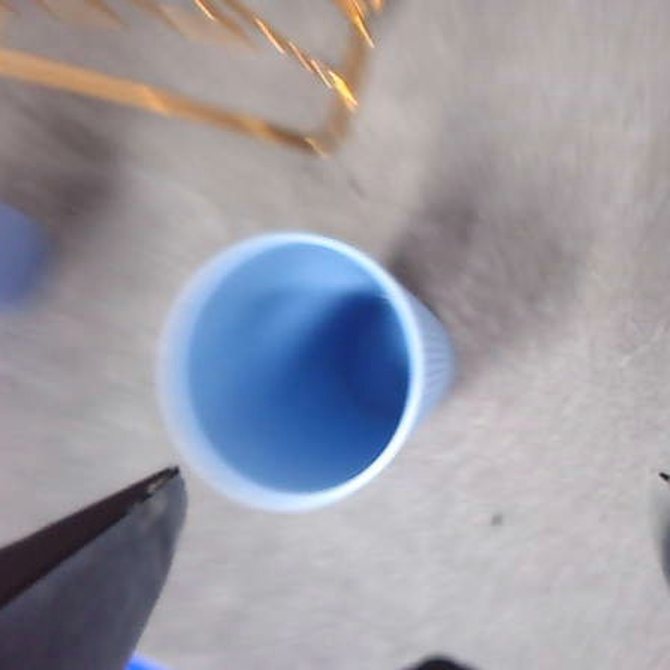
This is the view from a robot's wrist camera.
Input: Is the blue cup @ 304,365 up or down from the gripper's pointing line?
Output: It's down.
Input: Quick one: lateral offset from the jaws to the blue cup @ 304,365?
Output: I'd say 5.1 centimetres left.
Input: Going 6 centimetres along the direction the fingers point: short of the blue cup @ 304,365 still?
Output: Yes
